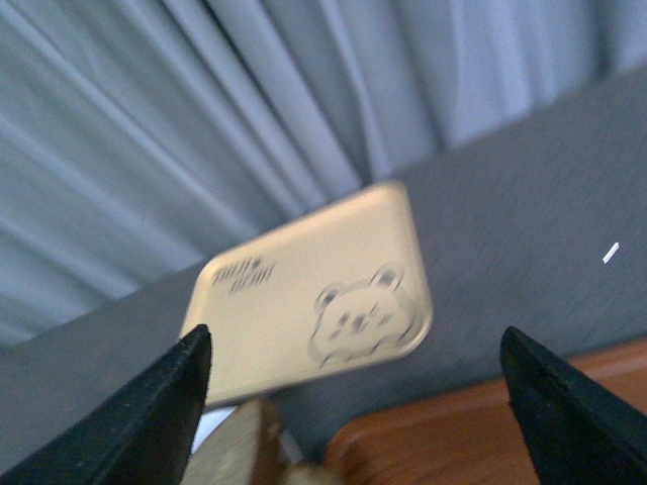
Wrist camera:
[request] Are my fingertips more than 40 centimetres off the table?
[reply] Nope
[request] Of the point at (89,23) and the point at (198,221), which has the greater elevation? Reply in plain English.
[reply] The one that's higher is the point at (89,23).
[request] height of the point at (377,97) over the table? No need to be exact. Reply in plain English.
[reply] The point at (377,97) is 10 centimetres above the table.
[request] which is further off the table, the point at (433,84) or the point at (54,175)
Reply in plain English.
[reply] Of the point at (433,84) and the point at (54,175), the point at (54,175) is higher.
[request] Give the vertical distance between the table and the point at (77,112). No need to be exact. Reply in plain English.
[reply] Relative to the table, the height of the point at (77,112) is 27 centimetres.
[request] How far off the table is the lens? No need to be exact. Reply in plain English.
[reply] The lens's height over the table is 30 centimetres.
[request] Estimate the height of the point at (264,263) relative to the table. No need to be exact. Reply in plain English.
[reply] Measured up from the table, the point at (264,263) is at 0 centimetres.
